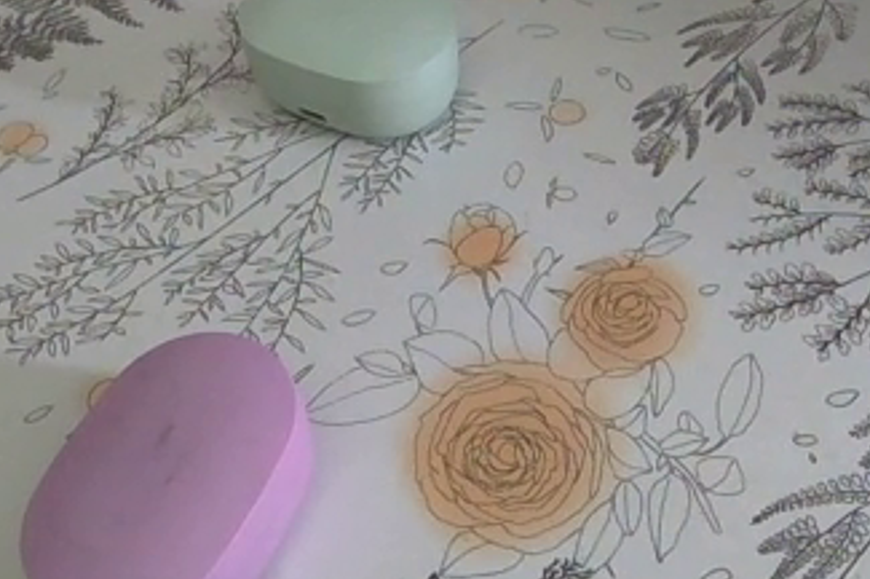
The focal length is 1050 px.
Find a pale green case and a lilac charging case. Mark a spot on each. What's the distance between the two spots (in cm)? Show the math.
Pale green case: pixel (349, 49), depth ≈ 25.9 cm
Lilac charging case: pixel (167, 505), depth ≈ 18.1 cm
Offset in the image plane ≈ 9.4 cm
Depth offset = 25.9 - 18.1 = 7.8 cm
Distance = sqrt(offset in the image plane^2 + depth offset^2) = sqrt(9.4^2 + 7.8^2) = 12.2 cm
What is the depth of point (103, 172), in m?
0.272
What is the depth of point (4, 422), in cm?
22.4
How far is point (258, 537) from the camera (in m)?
0.185
